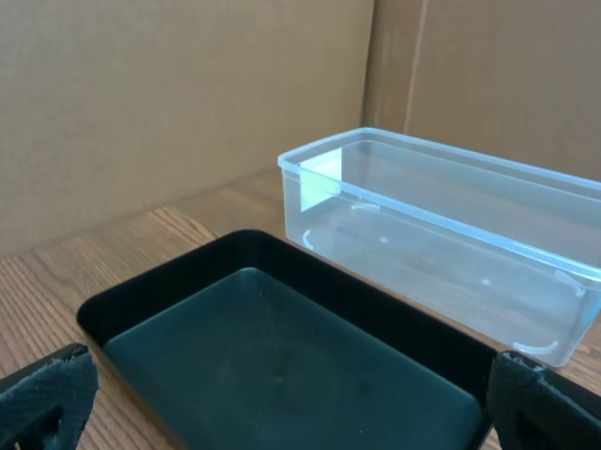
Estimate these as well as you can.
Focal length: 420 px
<question>Identify whether the tub at column 460, row 246 is left or right of the gripper in the image.</question>
<answer>right</answer>
<question>How far must the jaws travel forward to reach the level of the black tray at column 281, row 348?</question>
<answer>around 0.186 meters</answer>
<question>Is the tub at column 460, row 246 still farther away than 0.14 meters along the line the tool tip is pointing? (Y/N)</question>
<answer>Y</answer>
